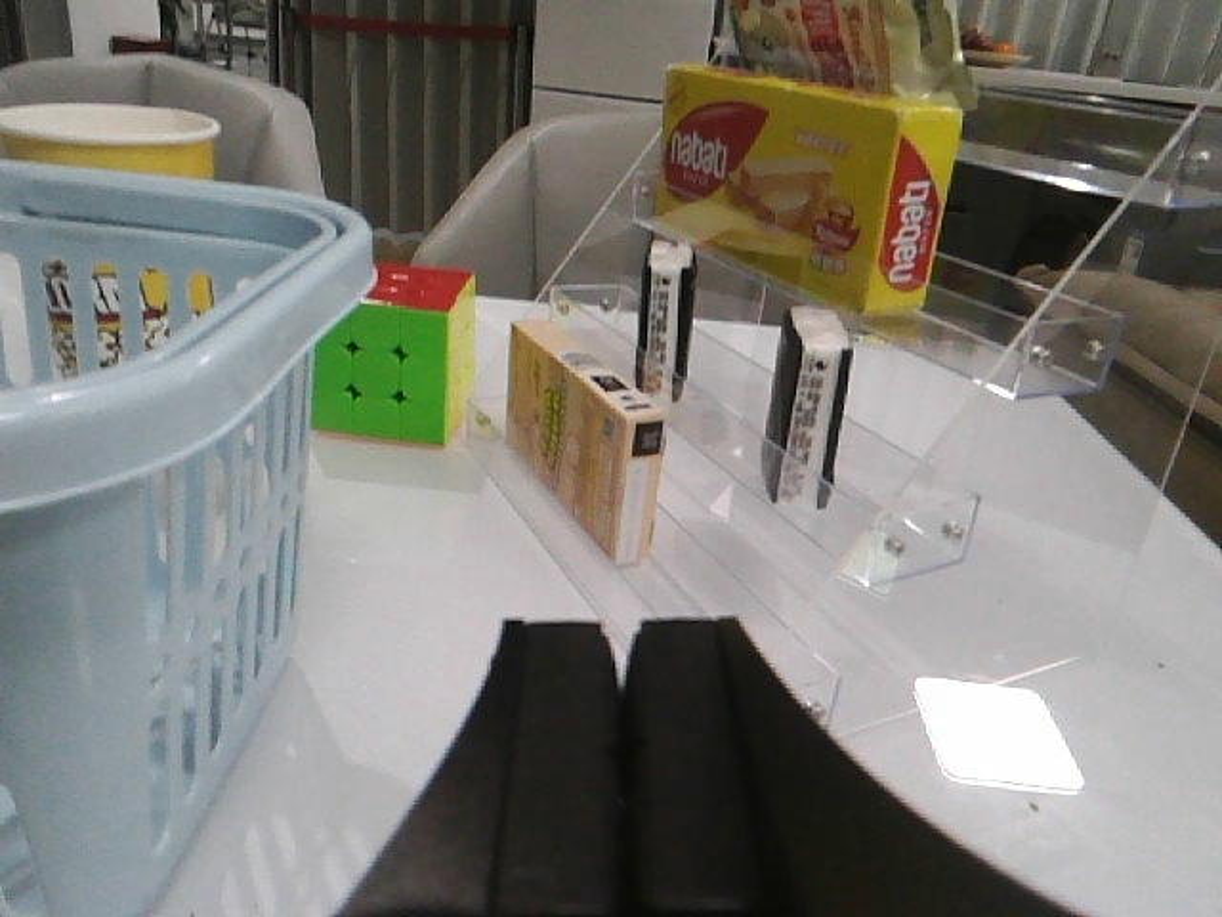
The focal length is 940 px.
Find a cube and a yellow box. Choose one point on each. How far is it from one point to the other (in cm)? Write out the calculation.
Cube: at (396, 363), depth ≈ 57.8 cm
Yellow box: at (816, 182), depth ≈ 44.8 cm
Difference in the image plane ≈ 24.1 cm
Depth difference = 57.8 − 44.8 = 13.0 cm
Distance = √(difference in the image plane² + depth difference²) = √(24.1² + 13.0²) = 27.4 cm
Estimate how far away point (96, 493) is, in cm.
20.5
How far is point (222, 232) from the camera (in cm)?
36.7
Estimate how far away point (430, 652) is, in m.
0.42
